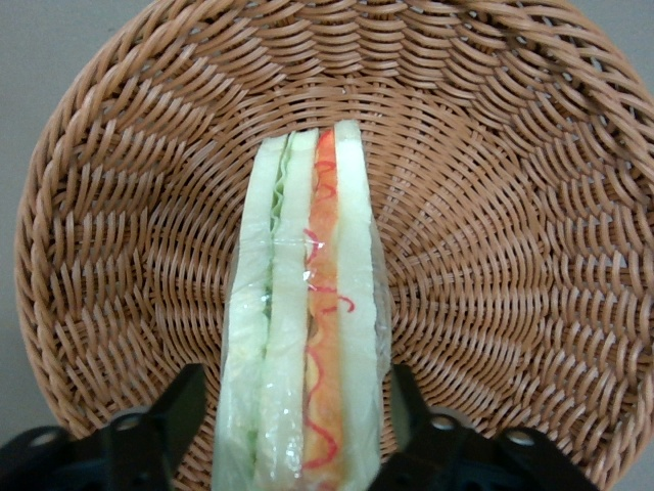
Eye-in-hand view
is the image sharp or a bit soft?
It's a bit soft and grainy, but the main objects are still easy to make out.

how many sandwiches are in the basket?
There's one.

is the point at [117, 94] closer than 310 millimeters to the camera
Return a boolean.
true

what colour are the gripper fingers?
They're black.

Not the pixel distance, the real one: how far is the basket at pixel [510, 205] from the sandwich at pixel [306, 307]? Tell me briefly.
Best guess: 126 millimeters.

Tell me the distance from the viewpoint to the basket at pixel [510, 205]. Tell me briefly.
Estimated at 197 millimeters.

